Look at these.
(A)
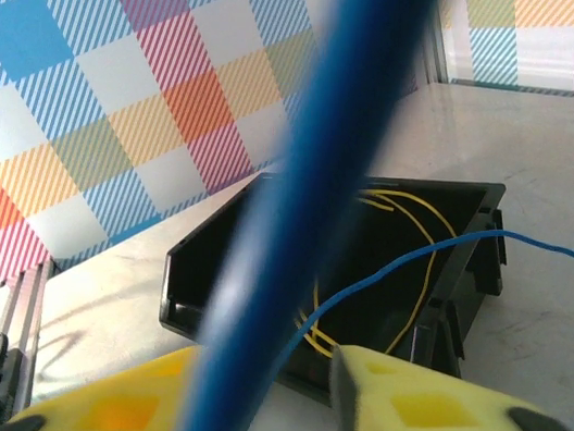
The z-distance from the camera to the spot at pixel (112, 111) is 603 millimetres.
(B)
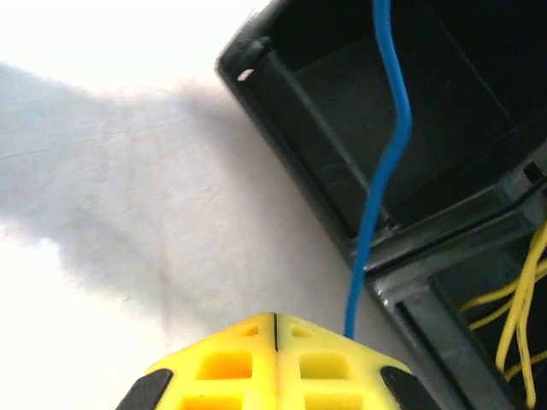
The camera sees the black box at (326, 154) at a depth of 144 millimetres.
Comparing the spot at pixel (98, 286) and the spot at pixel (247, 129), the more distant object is the spot at pixel (247, 129).
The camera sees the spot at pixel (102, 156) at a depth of 164 millimetres.
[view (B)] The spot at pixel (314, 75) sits 199 millimetres from the camera.
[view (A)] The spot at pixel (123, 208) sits 662 millimetres from the camera.
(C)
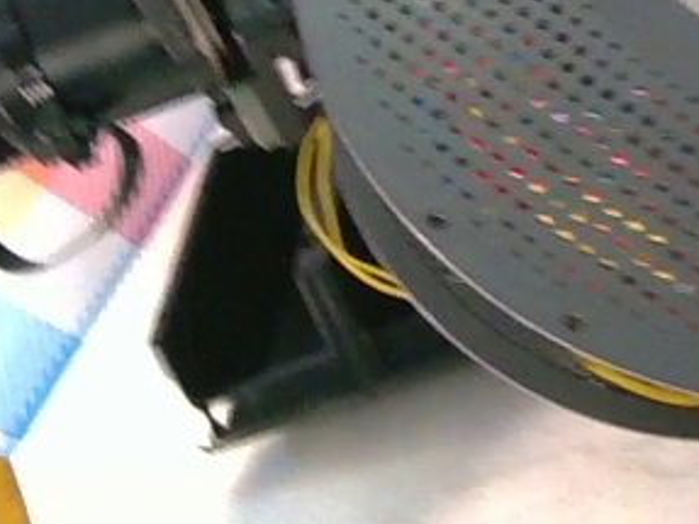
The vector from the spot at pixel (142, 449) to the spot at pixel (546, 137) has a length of 503 millimetres.
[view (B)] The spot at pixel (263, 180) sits 180 millimetres from the camera.
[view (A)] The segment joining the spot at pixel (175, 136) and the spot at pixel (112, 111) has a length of 99 millimetres.
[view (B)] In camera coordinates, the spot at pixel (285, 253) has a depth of 174 millimetres.
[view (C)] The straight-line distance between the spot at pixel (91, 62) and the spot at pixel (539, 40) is 120 millimetres.
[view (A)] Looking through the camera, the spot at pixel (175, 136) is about 654 millimetres away.
